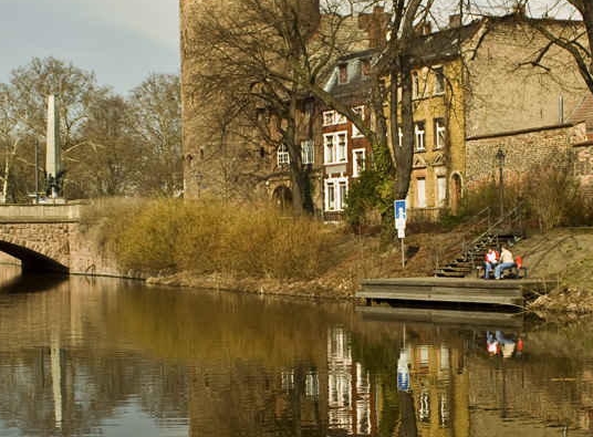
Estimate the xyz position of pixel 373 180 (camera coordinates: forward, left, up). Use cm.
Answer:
(4073, -275, 134)

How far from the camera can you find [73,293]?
43.7m

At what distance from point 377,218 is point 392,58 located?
10.3 meters

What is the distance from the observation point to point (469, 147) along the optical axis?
44.8 m

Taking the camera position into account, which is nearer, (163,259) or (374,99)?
(374,99)

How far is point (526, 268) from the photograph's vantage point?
30.0 m

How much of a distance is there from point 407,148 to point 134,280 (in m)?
22.5

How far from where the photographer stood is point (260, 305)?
32.9 metres

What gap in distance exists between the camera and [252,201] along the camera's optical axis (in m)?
49.2

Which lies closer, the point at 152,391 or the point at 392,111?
the point at 152,391

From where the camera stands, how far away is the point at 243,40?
4356 cm

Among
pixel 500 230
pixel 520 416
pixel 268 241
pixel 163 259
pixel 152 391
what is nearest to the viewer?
pixel 520 416

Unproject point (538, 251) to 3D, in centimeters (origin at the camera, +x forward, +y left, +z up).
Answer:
(3074, -657, -90)

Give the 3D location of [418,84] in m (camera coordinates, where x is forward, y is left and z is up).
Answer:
(52.38, -5.62, 6.14)

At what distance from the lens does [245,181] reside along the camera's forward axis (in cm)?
6046

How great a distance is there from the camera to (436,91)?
5121 centimetres

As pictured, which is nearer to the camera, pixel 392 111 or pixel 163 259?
pixel 392 111

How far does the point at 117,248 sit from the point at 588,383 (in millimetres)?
42331

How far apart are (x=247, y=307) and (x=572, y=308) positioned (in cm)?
1018

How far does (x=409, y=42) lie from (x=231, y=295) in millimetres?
11595

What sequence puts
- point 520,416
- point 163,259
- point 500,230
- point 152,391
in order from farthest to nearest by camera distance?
1. point 163,259
2. point 500,230
3. point 152,391
4. point 520,416

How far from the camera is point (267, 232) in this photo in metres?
40.7

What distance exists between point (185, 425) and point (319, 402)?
205cm
